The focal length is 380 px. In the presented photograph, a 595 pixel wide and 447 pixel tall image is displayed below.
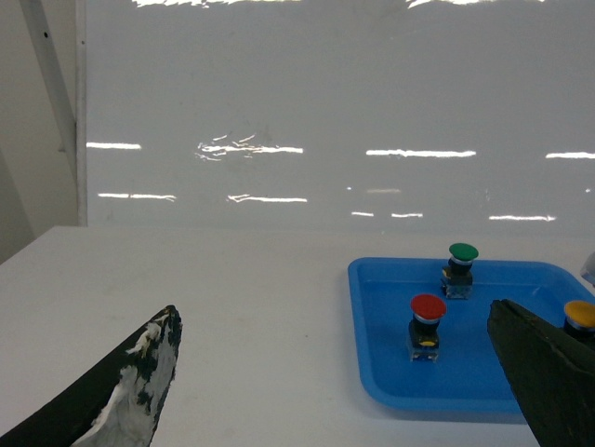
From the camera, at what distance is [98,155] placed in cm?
72.8

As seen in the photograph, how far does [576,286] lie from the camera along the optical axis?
20.36 inches

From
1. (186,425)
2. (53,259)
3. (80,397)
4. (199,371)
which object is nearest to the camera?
(80,397)

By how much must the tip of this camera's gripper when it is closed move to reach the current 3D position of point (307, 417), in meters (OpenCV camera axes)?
(-0.005, 0.164, 0.276)

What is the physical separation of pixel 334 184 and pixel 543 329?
0.64 m

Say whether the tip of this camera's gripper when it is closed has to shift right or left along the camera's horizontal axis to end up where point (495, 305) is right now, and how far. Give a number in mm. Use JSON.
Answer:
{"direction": "right", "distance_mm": 42}

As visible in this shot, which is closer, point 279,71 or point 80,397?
point 80,397

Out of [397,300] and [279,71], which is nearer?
[397,300]

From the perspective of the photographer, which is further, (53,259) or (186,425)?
(53,259)

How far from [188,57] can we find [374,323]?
1.902 feet

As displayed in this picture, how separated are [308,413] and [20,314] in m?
0.42

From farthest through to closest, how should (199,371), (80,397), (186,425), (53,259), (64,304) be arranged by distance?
(53,259) > (64,304) > (199,371) > (186,425) > (80,397)

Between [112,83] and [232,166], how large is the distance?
27.6cm

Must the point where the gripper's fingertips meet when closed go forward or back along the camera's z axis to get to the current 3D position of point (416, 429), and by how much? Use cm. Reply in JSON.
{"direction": "forward", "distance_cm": 26.0}

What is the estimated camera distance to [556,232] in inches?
27.89

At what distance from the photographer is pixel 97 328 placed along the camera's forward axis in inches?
19.30

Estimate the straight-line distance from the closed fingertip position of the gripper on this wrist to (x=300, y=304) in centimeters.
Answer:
43.8

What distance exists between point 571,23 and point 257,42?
558 millimetres

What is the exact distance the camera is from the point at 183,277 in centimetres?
59.3

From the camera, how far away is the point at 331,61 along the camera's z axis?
0.68 metres

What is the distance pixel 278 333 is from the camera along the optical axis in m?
0.48

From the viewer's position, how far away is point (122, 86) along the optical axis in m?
0.71

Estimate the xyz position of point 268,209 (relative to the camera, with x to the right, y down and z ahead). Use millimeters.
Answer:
(-68, -46, 730)

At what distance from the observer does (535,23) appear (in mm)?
653

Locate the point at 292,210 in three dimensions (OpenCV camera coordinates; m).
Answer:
(-0.021, -0.042, 0.728)

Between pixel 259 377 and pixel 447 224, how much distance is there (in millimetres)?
475

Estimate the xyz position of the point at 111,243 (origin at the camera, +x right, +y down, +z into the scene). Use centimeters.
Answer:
(-35.1, 2.0, 68.2)
